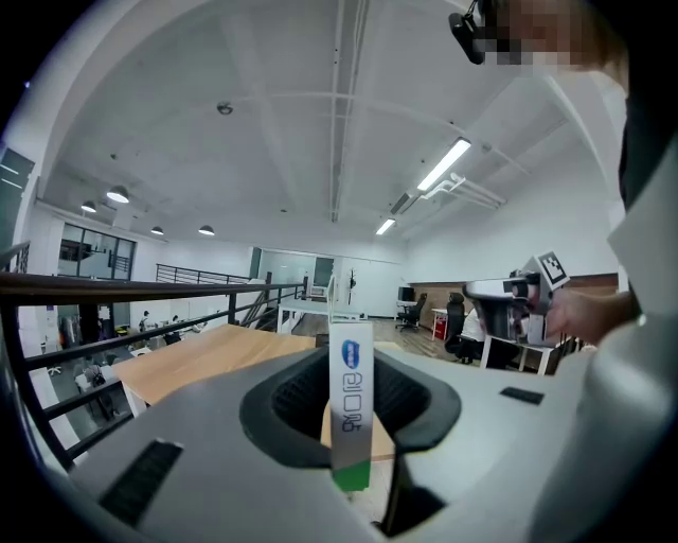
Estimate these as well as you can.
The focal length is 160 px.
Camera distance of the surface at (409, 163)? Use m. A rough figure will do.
2.54 m
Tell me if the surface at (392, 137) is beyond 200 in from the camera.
no
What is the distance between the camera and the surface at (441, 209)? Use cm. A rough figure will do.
353 cm
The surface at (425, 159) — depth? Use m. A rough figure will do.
2.33 m
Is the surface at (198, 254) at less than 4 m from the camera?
no
